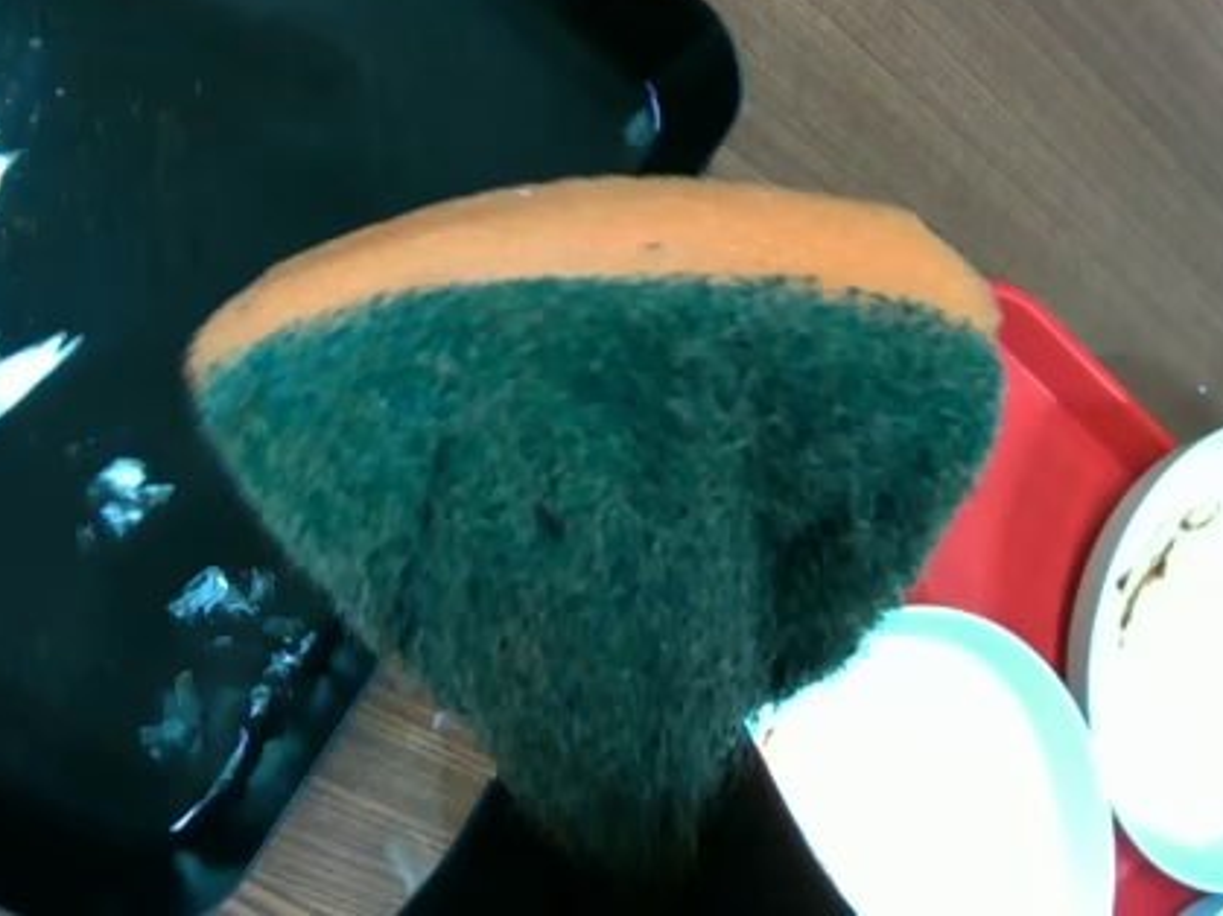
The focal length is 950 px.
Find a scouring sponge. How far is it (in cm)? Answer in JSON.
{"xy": [599, 406], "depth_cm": 5.9}
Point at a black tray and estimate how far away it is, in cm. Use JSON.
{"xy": [243, 56], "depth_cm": 25.0}
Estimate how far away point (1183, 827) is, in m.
0.368
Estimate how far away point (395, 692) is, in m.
0.256
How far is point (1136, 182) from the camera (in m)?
0.402
